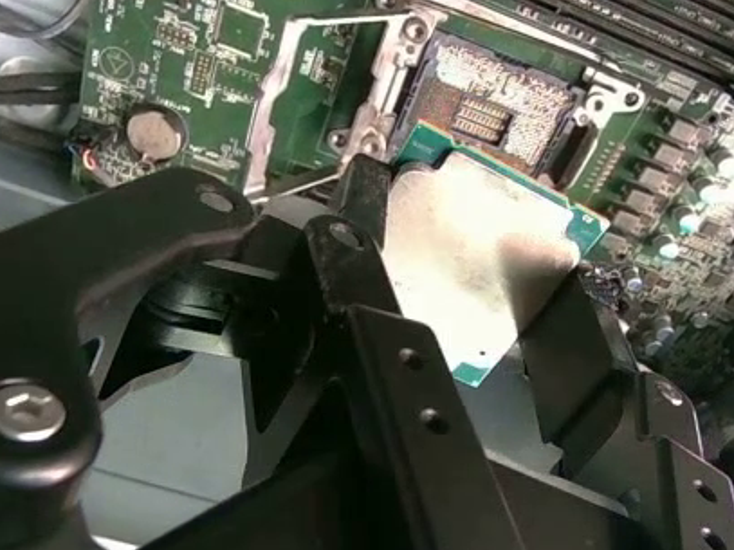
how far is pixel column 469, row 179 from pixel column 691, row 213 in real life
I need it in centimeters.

Approximately 17.0 centimeters

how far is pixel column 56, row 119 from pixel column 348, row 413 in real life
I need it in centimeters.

Approximately 26.3 centimeters

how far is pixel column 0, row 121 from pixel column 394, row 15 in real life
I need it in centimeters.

Approximately 17.2 centimeters

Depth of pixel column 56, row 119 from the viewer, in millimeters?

Approximately 303 millimeters

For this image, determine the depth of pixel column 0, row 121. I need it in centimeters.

Approximately 30.2 centimeters

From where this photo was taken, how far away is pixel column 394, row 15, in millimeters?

Approximately 239 millimeters

